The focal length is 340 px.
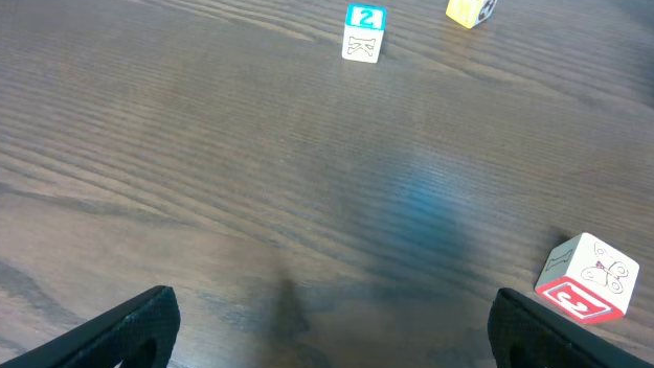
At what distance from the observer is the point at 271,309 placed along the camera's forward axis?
0.177m

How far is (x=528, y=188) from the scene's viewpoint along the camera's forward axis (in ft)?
0.730

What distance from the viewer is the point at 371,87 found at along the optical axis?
263 millimetres

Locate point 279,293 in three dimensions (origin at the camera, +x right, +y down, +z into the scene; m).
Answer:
(-0.025, 0.058, 0.181)

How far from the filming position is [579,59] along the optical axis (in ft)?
0.966

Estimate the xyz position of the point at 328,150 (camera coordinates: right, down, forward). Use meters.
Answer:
(0.001, -0.023, 0.230)

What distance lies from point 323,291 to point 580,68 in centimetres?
29.1

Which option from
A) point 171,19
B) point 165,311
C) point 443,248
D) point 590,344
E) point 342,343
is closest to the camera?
point 590,344

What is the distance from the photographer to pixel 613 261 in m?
0.166

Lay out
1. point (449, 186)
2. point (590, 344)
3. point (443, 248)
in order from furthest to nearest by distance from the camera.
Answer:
point (449, 186), point (443, 248), point (590, 344)

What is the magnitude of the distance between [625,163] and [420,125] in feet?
0.488

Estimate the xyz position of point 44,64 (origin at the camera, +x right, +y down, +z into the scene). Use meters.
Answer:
(-0.213, -0.091, 0.257)

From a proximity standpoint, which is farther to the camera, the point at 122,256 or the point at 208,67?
the point at 208,67

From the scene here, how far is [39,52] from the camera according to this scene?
26.3 cm

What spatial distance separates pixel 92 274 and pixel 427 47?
11.44 inches

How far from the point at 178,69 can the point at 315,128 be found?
0.119 metres

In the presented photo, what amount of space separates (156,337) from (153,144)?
0.169m

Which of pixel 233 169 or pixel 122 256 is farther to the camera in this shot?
pixel 233 169

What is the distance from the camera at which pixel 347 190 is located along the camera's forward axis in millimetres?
215

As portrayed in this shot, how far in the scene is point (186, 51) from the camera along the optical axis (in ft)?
0.894

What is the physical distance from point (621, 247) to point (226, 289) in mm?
236

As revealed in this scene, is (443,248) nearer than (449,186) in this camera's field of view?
Yes

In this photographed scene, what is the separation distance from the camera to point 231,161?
22.1cm
